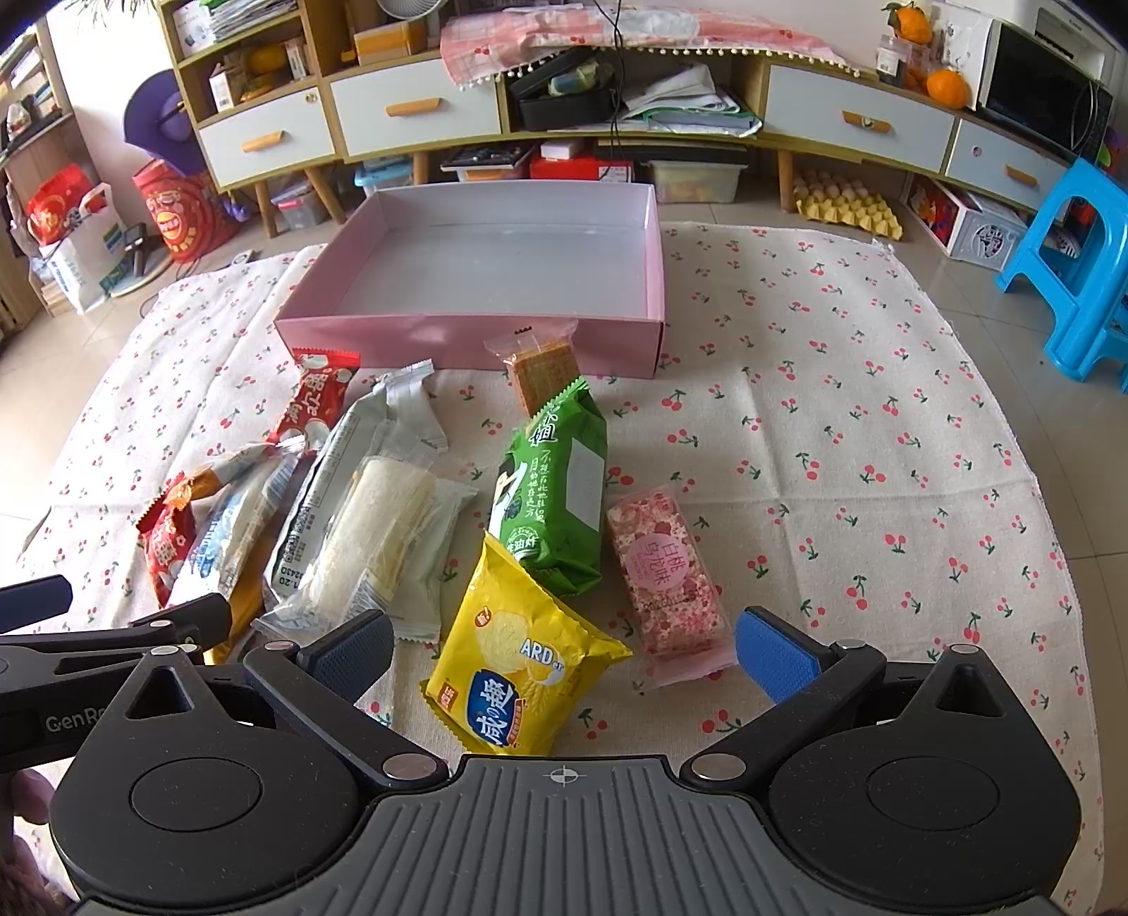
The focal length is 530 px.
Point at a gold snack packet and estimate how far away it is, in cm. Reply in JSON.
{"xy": [519, 659], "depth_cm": 17.0}
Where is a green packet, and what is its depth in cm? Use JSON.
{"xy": [546, 516], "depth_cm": 20.0}
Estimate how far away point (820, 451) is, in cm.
27.6
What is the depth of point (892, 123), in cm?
76.4
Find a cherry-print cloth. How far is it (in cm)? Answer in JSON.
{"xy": [851, 481], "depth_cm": 26.4}
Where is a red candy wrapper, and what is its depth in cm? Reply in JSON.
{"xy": [683, 624], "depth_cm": 20.3}
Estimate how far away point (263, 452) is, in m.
0.27
